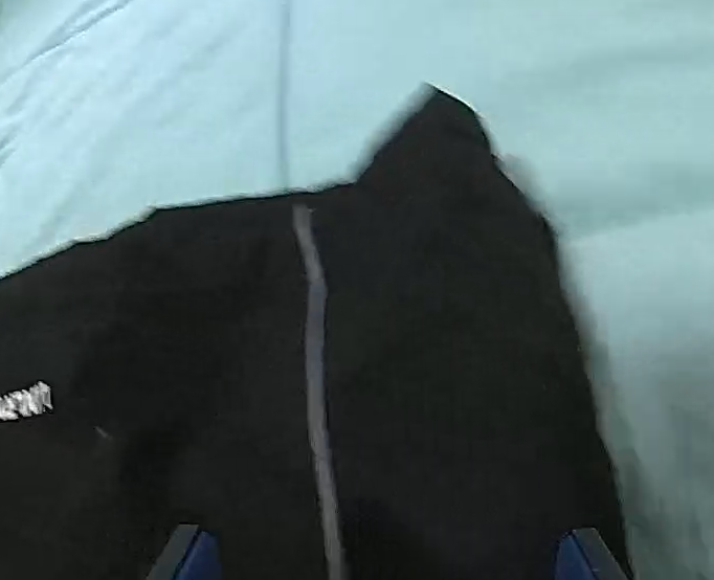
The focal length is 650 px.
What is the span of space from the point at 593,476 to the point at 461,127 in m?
0.172

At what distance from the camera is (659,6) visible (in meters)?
0.287

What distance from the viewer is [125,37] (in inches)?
19.02

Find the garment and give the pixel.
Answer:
(232, 514)

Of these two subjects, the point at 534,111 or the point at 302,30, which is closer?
the point at 534,111

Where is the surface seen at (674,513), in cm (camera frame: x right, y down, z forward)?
(11.1, 7.5, 19.6)

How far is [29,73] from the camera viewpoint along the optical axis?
1.766 ft

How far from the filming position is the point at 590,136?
27.0 centimetres

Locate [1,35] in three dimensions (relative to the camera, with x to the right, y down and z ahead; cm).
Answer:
(-39.6, -29.8, 60.7)

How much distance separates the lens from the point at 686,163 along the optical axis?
9.63 inches

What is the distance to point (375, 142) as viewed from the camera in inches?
11.69

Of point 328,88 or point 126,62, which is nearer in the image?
point 328,88

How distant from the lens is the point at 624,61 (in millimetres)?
282

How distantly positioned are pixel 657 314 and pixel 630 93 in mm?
113

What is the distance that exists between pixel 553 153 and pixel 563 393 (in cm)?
11.7

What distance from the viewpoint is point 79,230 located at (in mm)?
397

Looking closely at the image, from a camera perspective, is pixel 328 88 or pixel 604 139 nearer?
pixel 604 139

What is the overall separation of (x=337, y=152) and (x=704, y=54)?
0.631ft
